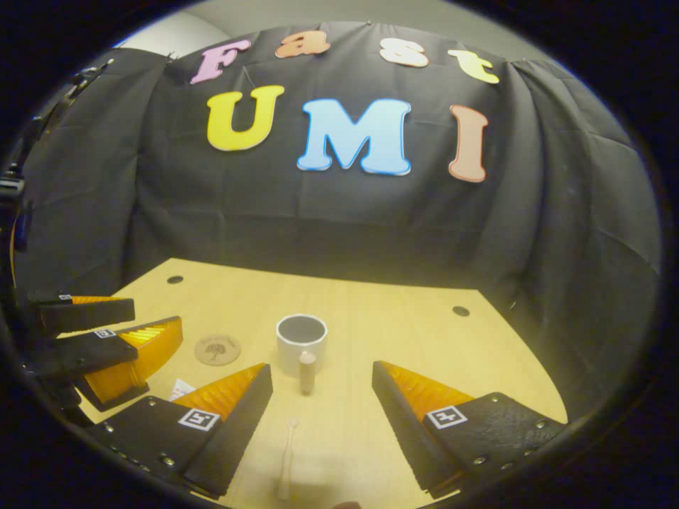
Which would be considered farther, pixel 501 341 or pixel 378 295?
pixel 378 295

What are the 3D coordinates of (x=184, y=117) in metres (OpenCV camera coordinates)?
(-0.653, -0.689, 0.636)

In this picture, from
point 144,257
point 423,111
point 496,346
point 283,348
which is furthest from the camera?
point 144,257

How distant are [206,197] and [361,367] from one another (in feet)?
2.716

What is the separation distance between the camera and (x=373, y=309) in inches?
20.61

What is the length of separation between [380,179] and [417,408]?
2.202ft

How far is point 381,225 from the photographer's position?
69.0 cm

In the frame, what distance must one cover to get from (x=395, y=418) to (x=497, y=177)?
79.8 centimetres

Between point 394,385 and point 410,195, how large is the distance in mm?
639

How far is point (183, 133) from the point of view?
0.664 meters

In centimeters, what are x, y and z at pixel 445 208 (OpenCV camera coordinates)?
(33.1, -16.1, 64.0)

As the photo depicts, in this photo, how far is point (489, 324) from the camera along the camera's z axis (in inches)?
18.32

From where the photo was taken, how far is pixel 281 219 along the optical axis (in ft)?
2.407

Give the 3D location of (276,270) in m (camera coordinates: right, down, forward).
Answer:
(-0.221, 0.063, 0.783)

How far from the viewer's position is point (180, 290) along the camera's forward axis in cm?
48.9

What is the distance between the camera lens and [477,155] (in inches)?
22.00

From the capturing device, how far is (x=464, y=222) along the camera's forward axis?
25.43 inches

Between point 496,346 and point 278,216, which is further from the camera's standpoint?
point 278,216

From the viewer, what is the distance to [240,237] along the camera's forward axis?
77.1 cm

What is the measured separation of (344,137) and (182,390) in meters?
0.814

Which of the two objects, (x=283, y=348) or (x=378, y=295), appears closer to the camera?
(x=283, y=348)

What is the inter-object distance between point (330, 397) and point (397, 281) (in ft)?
1.727

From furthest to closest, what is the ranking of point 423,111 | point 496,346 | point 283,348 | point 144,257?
point 144,257 > point 423,111 > point 496,346 > point 283,348
